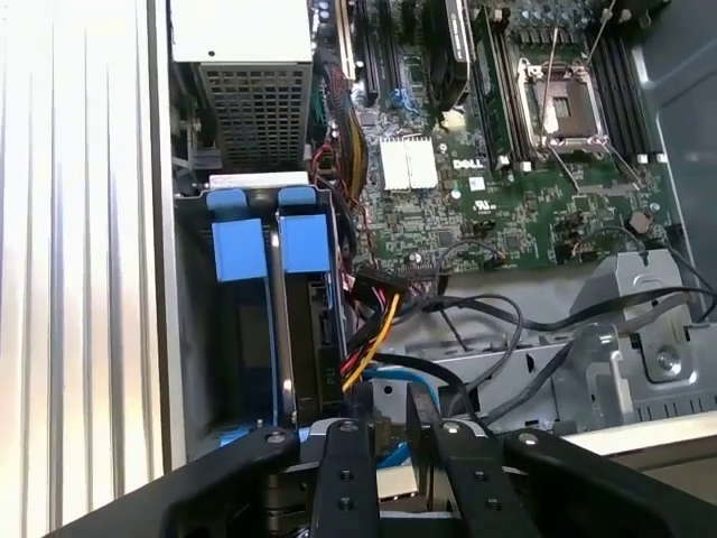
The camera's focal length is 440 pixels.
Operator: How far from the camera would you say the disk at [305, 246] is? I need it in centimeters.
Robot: The depth is 20 centimeters.
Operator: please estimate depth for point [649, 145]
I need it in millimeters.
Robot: The depth is 405 millimeters.
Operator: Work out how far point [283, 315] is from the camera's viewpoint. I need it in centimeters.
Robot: Its depth is about 20 centimeters.
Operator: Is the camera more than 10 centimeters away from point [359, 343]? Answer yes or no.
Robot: yes
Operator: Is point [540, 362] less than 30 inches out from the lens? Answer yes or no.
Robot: yes
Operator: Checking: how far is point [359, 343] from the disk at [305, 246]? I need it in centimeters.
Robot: Roughly 5 centimeters.
